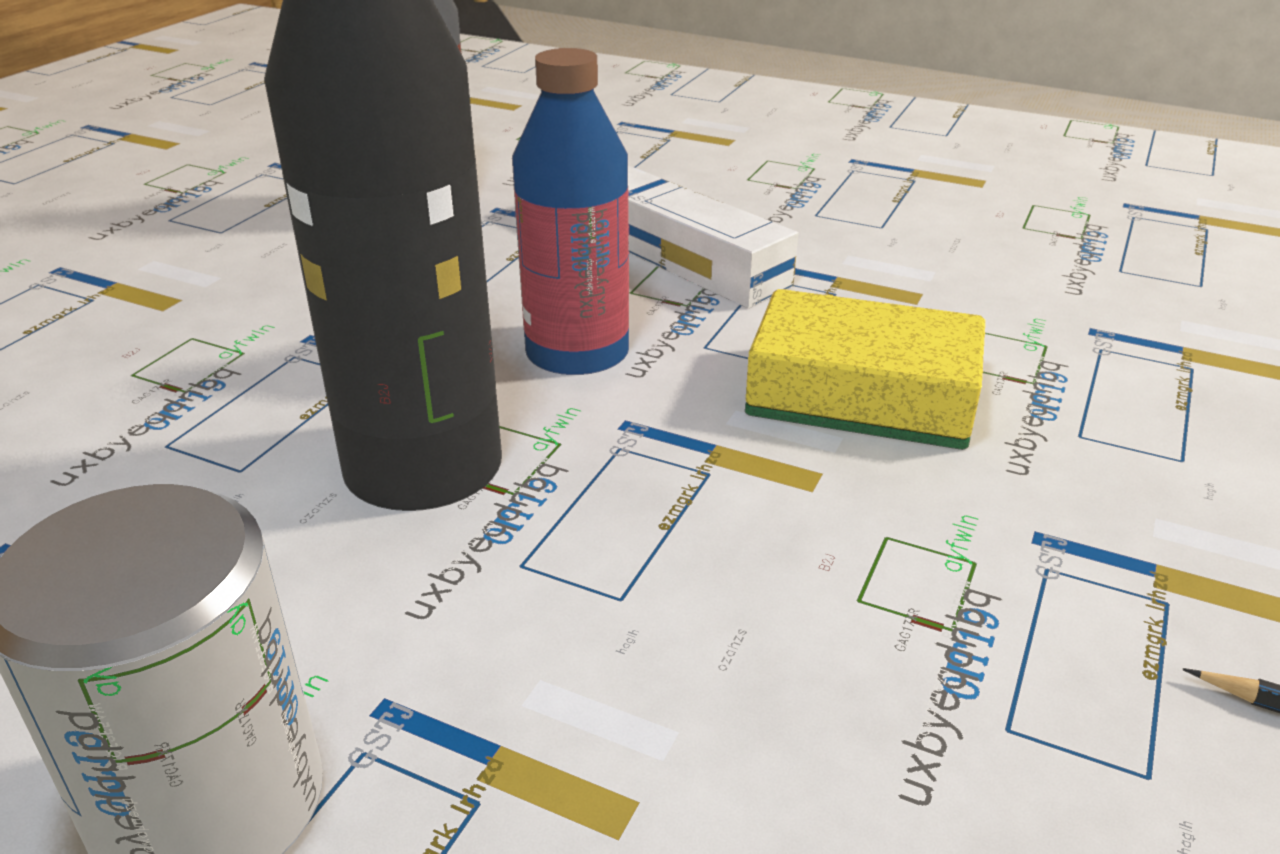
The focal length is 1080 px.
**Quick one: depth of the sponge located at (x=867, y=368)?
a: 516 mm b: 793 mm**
a

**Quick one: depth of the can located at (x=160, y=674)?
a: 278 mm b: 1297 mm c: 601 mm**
a

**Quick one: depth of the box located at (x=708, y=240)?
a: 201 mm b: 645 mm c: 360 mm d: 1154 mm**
b

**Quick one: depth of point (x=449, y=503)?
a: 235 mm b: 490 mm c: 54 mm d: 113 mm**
b

